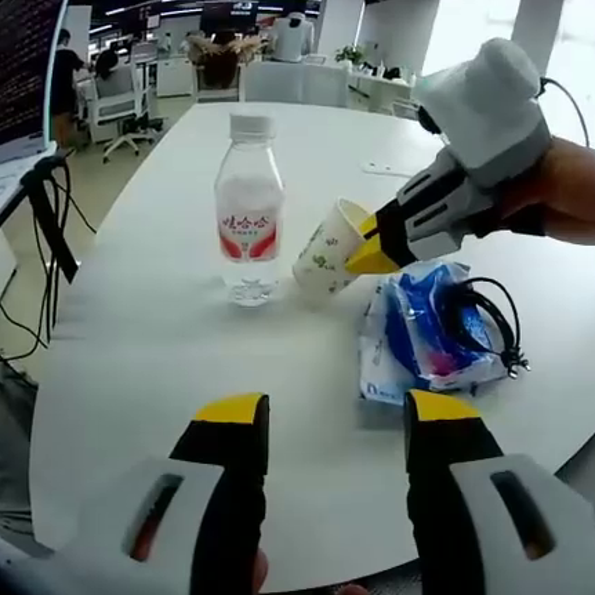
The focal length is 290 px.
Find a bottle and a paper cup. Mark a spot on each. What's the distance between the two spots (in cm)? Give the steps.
Bottle: pixel (250, 195), depth ≈ 19.1 cm
Paper cup: pixel (320, 274), depth ≈ 25.8 cm
Gap across the image ≈ 7.2 cm
Depth gap = 25.8 − 19.1 = 6.7 cm
Straight-line distance = √(gap across the image² + depth gap²) = √(7.2² + 6.7²) = 9.8 cm
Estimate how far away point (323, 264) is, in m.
0.252
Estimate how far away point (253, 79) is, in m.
0.936
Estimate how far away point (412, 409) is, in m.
0.096
